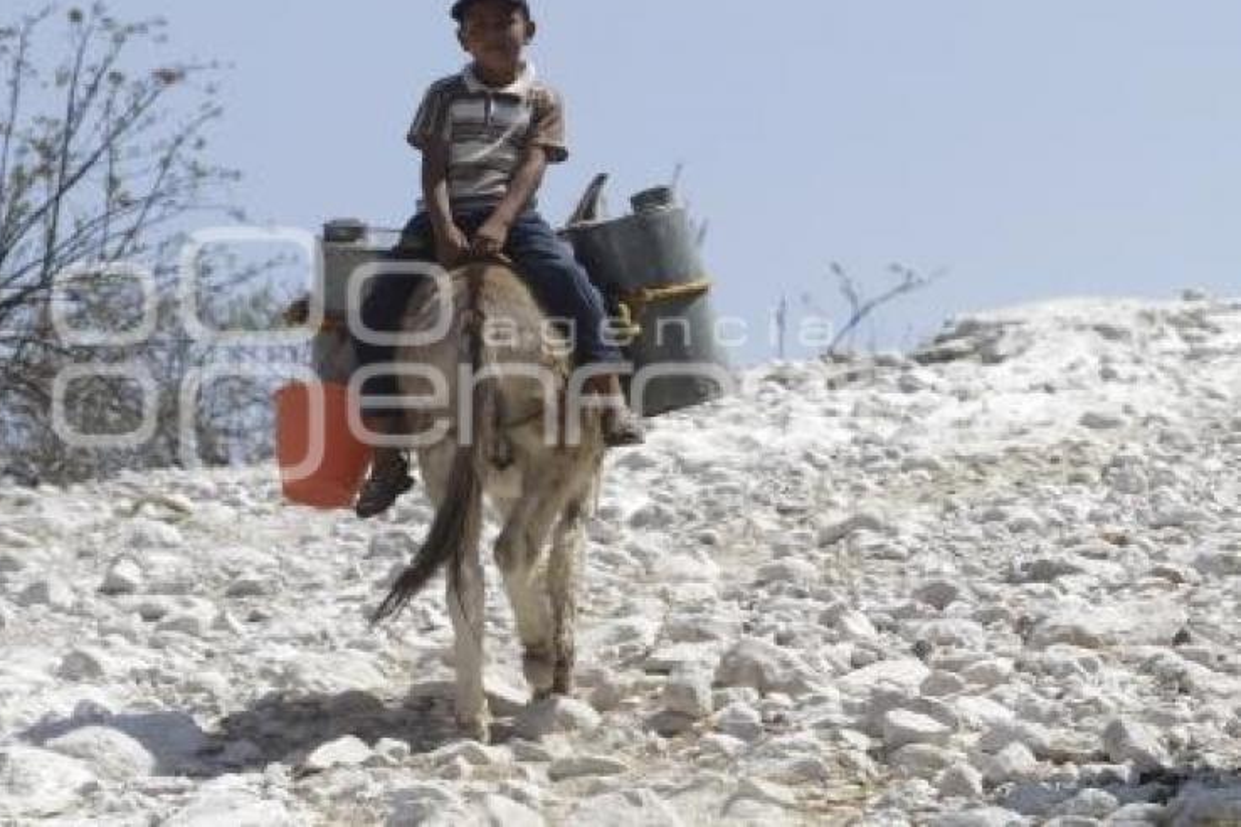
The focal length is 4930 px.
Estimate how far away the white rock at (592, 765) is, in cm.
1342.2
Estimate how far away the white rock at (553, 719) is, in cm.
1460.9
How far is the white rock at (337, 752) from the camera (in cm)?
1357.8
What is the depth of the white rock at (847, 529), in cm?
2073.4
